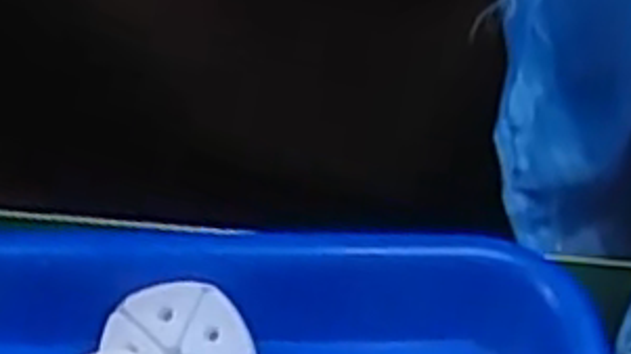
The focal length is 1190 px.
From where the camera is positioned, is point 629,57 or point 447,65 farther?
point 447,65

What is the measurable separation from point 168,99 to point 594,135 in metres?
0.13

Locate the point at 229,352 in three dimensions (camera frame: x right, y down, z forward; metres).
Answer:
(-0.021, 0.044, 0.291)

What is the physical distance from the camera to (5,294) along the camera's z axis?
1.106ft

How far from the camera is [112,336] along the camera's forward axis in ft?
0.97

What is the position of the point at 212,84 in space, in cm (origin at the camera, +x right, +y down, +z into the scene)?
(-3.2, -2.8, 36.6)

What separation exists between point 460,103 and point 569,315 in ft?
0.29

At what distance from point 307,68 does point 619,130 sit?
0.09 m

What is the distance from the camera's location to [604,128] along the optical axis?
1.099 ft

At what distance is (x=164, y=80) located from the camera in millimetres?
365

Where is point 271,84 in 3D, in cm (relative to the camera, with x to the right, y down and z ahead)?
(-1.3, -2.8, 36.4)

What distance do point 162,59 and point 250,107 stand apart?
31 millimetres

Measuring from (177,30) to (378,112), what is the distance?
6.7cm

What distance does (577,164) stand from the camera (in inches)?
13.35

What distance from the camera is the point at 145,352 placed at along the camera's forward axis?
29.2 centimetres

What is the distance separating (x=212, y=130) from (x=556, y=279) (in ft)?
0.43

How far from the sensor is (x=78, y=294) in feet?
1.12

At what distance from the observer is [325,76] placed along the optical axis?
360 millimetres

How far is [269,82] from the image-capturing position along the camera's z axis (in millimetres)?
364
